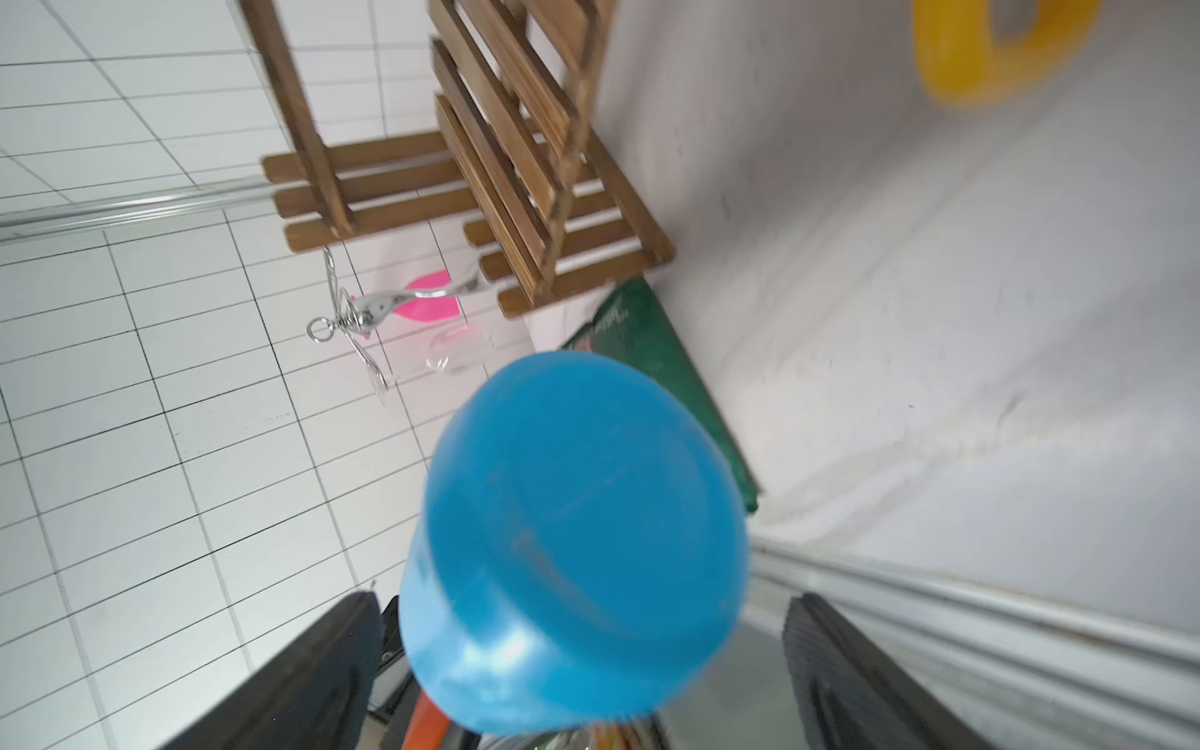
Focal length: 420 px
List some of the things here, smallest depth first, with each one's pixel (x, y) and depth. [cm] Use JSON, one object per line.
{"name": "orange plastic object", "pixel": [960, 62], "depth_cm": 11.8}
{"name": "wooden dish rack", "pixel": [515, 141], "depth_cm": 26.4}
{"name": "green bag", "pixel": [631, 327], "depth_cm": 42.4}
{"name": "metal corkscrew", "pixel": [362, 315], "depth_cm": 63.5}

